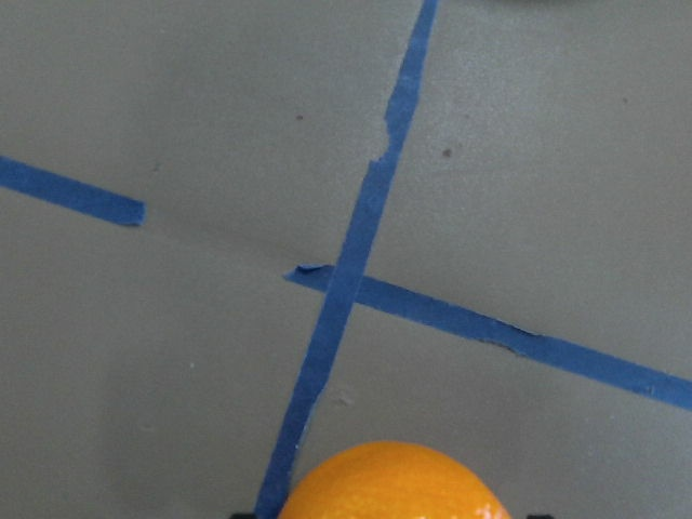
In this photo, of the spot at pixel 94,271 and the spot at pixel 428,491, the more distant one is the spot at pixel 94,271.
The image puts the spot at pixel 213,148 at a depth of 6.9 inches.
The camera depth at the spot at pixel 163,191 is 6.7 inches.
The camera sees the spot at pixel 82,32 at a depth of 7.0 inches.
